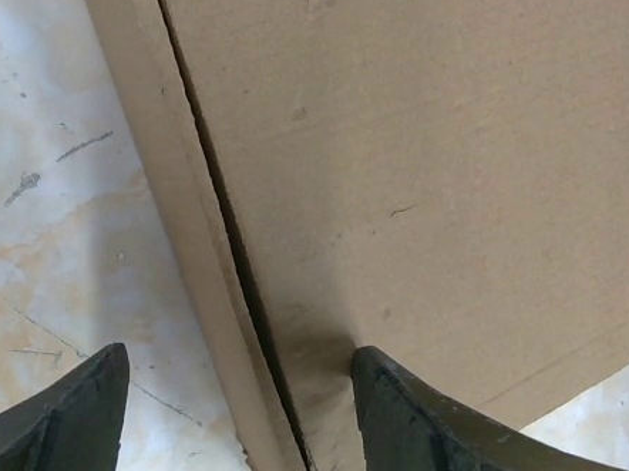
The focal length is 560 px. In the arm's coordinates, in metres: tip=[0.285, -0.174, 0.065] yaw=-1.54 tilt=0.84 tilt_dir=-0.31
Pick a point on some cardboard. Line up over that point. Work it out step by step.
Cardboard: at (417, 154)
Spot straight below the gripper: (246, 361)
Offset right in the image ≈ 0.047 m
Offset up in the image ≈ 0.055 m
Image right, in the arm's axes = (cos(yaw), sin(yaw)) = (cos(-1.54), sin(-1.54)) = (0.031, -1.000)
Image up, in the arm's axes = (-sin(yaw), cos(yaw)) = (1.000, 0.031)
Move = offset right × image right + offset up × image up = 0.047 × (0.031, -1.000) + 0.055 × (1.000, 0.031) = (0.056, -0.045) m
New position = tip + move = (0.285, -0.174) + (0.056, -0.045) = (0.341, -0.219) m
Distance to move = √(0.056² + (-0.045)²) = 0.072 m
Lined up already (within 0.02 m)? 0.072 ≥ 0.02, so no
